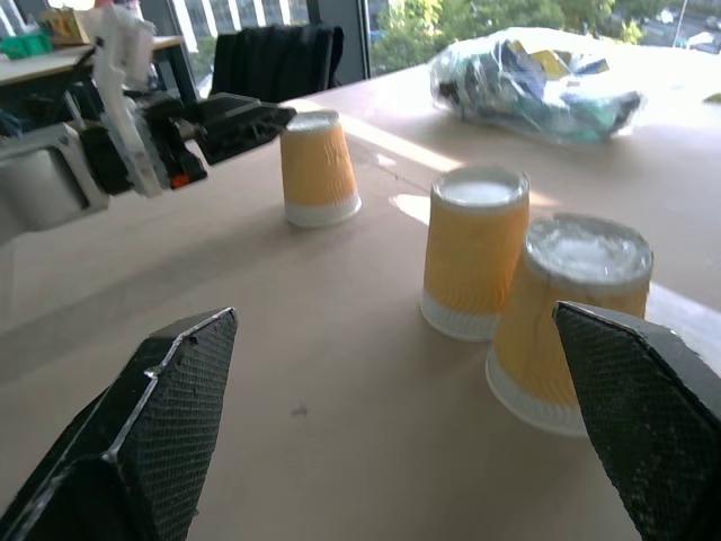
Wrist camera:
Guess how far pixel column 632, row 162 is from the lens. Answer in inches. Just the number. 17.1
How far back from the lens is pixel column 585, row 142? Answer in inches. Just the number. 18.9
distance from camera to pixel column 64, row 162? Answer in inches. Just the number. 10.9
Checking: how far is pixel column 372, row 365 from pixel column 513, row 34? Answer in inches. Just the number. 18.8
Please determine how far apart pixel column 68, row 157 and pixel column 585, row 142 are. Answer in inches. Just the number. 18.9
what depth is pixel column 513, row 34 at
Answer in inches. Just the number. 21.0
